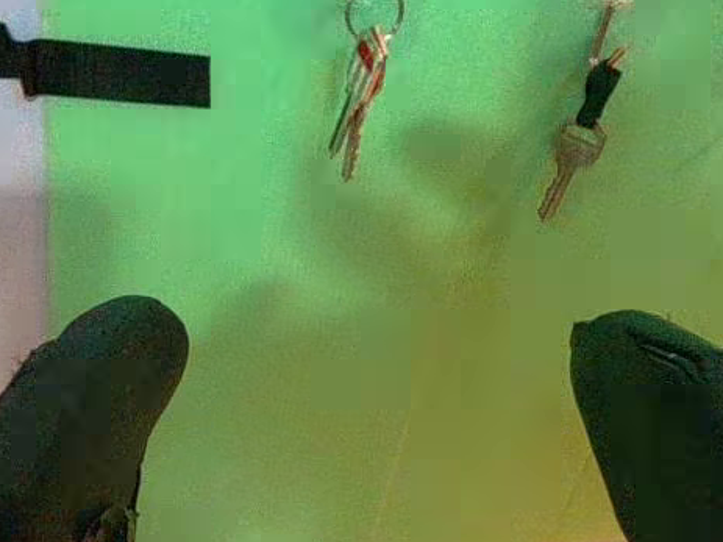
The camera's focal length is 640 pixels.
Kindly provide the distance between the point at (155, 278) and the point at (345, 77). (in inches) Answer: Around 4.1 in, point to point.
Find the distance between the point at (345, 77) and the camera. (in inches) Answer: Maybe 8.8 in.
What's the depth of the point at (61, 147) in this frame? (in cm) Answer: 20.8 cm or so.
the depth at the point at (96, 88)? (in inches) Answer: Close to 8.0 in.
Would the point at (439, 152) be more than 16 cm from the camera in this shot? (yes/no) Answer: Yes.
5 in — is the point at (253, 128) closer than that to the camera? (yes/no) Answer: No.
